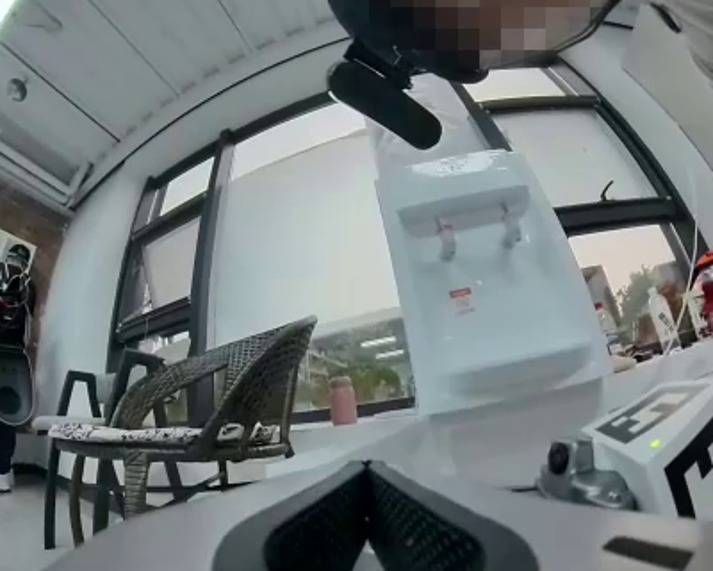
What is the distance between the camera and the wicker chair at pixel [195, 414]?
Answer:
1.1m
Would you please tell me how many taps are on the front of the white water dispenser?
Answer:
Two taps
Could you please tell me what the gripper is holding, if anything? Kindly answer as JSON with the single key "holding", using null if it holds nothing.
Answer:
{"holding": null}
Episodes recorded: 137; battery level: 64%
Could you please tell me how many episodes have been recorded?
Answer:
137 episodes have been recorded.
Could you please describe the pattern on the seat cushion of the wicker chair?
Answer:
The cushion has a black and white pattern.
